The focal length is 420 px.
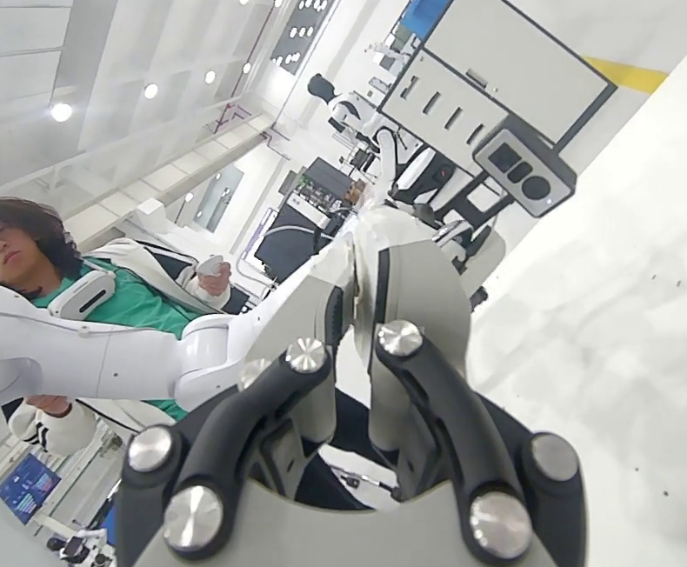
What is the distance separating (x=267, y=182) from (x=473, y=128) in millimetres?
4216

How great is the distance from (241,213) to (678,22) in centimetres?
497.3

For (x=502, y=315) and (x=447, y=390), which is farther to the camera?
(x=502, y=315)

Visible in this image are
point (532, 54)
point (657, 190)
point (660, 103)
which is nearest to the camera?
point (657, 190)

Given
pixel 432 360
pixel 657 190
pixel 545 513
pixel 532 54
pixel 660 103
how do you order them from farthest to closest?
pixel 532 54 > pixel 660 103 > pixel 657 190 > pixel 432 360 > pixel 545 513

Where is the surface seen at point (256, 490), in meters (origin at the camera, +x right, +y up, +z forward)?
(-0.013, -0.033, 0.069)

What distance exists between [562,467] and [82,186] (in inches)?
224.95

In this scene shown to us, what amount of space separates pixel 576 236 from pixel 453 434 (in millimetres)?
419

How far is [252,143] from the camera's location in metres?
5.740

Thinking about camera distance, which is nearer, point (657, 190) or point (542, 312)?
point (657, 190)

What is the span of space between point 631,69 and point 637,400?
218.0 centimetres

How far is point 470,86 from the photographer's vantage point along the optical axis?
167.3 centimetres

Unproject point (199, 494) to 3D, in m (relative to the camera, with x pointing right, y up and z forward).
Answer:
(-0.021, -0.031, 0.064)

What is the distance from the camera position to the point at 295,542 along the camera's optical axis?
0.062m

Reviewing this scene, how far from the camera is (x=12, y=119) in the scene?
3517mm

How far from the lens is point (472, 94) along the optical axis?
5.533 feet

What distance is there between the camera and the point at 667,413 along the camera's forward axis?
25.4 cm

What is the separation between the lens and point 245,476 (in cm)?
7.2

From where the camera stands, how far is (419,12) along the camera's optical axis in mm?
2560

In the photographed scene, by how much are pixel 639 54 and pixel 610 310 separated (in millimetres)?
2169

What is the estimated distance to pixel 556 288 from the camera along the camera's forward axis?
0.413m

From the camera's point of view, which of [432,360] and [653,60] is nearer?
[432,360]

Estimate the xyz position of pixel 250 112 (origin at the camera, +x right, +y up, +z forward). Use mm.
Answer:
(-1357, 2590, 6030)
